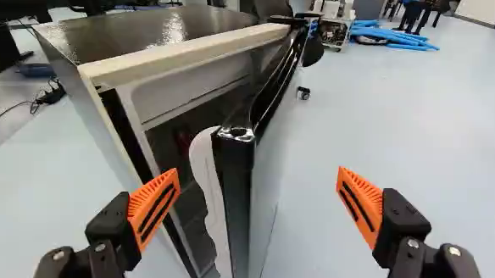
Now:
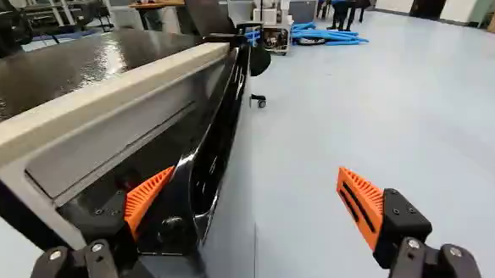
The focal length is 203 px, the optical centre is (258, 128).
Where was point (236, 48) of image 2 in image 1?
[296, 31]
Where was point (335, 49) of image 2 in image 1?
[397, 52]
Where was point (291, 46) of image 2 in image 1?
[348, 43]
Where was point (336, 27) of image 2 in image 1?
[403, 29]
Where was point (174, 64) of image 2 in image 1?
[241, 36]
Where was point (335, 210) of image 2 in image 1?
hidden
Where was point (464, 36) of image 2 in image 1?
out of view
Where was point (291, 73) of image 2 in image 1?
[342, 71]
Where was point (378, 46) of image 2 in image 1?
[448, 56]
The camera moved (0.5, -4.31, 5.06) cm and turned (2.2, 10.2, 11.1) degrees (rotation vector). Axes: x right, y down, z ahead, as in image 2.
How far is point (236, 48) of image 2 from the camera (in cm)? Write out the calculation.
Same point in image 1: (296, 31)
Lens distortion: small
Corrected for the turn = (296, 31) rotated by (-2.2, -10.2, -11.1) degrees = (241, 39)
Shift in y = 39 − 48 = -9 px, too small to triangulate
Depth by eye ≈ 43.5 cm
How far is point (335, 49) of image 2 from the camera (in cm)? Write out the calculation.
Same point in image 1: (397, 52)
Lens distortion: small
Corrected for the turn = (397, 52) rotated by (-2.2, -10.2, -11.1) degrees = (334, 48)
Shift in x = 334 − 335 = -1 px, too small to triangulate
Depth by eye ≈ 332.4 cm
